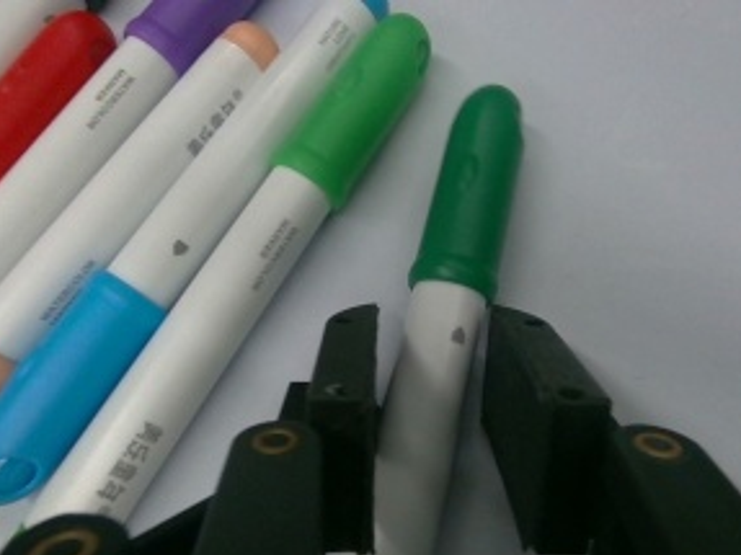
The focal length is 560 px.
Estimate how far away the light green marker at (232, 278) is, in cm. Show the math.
True size ~ 1.4 cm
Endpoints: (207, 261), (267, 303)
Size in pixels = sqrt((267 - 207)**2 + (303 - 261)**2) = 73 px
Depth = focal length * true size / size in pixels = 560 * 1.4 / 73 = 10.7 cm
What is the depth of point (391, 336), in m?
0.119
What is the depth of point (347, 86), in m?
0.120
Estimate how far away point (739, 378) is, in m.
0.112
